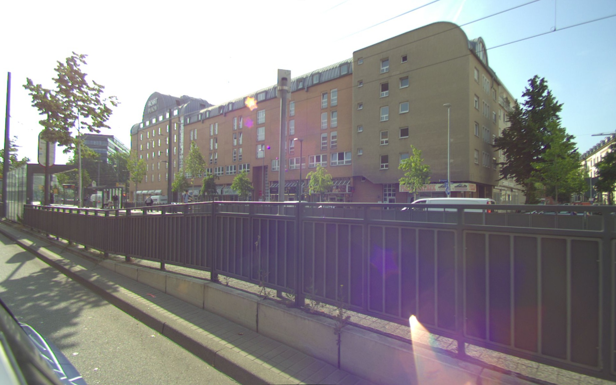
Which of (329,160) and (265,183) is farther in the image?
(265,183)

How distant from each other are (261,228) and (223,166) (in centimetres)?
4485

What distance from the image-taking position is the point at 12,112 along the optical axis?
859 inches

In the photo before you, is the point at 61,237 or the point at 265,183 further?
the point at 265,183

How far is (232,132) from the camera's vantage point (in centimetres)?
5742

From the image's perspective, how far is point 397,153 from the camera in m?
35.2

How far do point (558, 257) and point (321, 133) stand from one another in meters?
36.4

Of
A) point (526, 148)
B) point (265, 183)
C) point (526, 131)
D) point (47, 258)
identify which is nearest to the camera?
point (47, 258)

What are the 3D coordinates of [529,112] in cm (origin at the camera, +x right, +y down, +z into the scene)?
(2281, -772, 3225)

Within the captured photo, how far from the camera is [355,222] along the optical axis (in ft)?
51.6

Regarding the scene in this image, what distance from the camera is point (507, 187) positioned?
1960 inches

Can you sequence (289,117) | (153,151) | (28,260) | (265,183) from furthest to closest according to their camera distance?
(153,151), (265,183), (28,260), (289,117)

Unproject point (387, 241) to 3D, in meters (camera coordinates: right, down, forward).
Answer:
(3.14, 1.80, 11.93)

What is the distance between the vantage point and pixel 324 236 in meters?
13.7

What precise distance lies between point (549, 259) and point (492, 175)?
108 ft

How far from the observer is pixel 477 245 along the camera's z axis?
9877 millimetres

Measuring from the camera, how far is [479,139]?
3329 centimetres

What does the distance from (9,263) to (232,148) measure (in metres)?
51.0

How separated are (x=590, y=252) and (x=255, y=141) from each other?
48.3 m

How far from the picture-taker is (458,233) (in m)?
12.2

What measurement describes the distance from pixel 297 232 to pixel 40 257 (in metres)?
9.48

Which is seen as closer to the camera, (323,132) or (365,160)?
(365,160)

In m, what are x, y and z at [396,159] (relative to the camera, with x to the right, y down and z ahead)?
(10.27, -3.43, 35.37)
